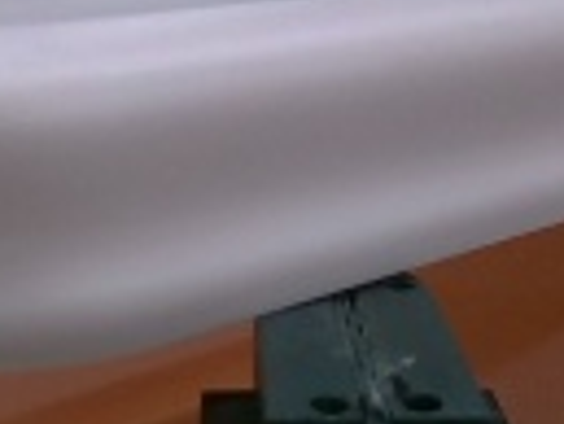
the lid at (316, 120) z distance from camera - 9 cm.
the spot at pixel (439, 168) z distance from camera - 10 cm.
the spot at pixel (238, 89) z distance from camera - 9 cm.
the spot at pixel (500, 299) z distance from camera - 27 cm.
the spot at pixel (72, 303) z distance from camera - 8 cm.
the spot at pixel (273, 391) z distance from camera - 8 cm.
